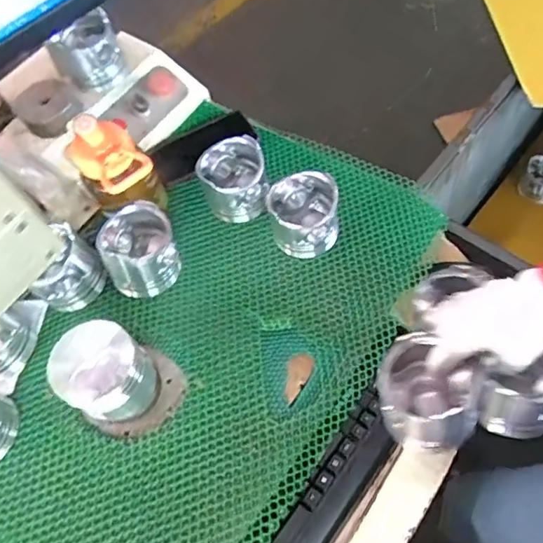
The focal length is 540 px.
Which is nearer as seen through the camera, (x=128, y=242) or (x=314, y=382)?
(x=314, y=382)

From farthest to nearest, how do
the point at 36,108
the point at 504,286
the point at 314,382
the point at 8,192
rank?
the point at 36,108 → the point at 314,382 → the point at 504,286 → the point at 8,192

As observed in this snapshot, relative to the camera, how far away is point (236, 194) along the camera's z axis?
71.1 centimetres

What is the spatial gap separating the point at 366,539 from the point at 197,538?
0.656ft

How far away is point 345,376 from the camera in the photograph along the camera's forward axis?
0.66 metres

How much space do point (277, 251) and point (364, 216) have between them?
0.13m

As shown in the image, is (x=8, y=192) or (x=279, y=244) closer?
(x=8, y=192)

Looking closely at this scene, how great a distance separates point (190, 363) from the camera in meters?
0.67

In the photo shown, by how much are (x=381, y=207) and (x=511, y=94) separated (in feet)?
1.30

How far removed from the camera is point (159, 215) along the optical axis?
697mm

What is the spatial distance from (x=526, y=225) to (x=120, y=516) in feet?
4.02

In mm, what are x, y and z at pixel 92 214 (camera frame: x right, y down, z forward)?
(-267, -86, 821)

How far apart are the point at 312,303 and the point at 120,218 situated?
0.27m

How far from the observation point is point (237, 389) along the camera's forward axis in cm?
64.4

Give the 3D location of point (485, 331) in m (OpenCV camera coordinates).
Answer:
(0.203, 0.057, 0.500)

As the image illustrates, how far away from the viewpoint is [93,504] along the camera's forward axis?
60.8 centimetres

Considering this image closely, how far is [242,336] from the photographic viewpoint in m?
0.67

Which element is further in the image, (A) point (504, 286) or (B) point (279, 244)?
(B) point (279, 244)

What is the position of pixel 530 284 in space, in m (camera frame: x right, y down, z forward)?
(0.238, 0.012, 0.479)

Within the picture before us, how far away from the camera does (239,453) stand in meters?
0.61

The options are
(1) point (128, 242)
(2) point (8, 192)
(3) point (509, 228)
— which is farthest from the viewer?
(3) point (509, 228)

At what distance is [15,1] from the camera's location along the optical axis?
2.063ft

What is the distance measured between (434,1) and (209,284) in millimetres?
1831
